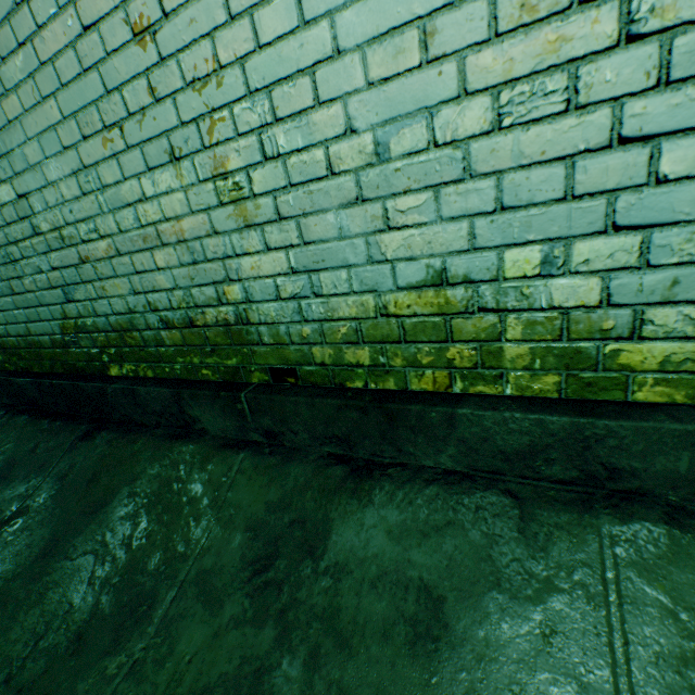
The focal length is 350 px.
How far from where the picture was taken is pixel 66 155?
1520 mm

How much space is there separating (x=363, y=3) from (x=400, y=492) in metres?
1.36

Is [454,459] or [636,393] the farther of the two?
[454,459]

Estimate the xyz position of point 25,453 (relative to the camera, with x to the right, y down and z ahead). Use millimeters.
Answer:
(-1947, 640, 2102)

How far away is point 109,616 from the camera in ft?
3.93

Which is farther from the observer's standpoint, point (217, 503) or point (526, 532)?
point (217, 503)

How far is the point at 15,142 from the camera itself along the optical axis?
1.63 meters

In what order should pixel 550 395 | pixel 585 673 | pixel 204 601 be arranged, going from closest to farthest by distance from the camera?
pixel 585 673
pixel 550 395
pixel 204 601

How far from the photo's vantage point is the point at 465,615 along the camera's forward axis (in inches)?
35.0

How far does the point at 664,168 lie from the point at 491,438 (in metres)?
0.77

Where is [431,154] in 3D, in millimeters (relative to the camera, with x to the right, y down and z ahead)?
(226, -517, 932)

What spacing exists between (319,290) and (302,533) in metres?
0.84

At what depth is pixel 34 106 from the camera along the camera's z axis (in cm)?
148

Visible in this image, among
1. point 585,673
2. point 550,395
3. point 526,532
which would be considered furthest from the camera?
point 550,395

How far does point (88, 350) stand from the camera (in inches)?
82.4

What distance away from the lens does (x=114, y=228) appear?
1.58m

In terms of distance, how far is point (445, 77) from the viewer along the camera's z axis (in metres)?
0.85

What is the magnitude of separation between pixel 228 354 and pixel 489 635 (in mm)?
1332

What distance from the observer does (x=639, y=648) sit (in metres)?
0.75

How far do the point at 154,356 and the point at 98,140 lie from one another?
983mm

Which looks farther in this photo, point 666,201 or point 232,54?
point 232,54

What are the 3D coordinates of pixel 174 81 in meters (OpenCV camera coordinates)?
(-0.58, -0.89, 1.16)

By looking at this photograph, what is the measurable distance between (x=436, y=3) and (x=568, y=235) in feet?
2.06
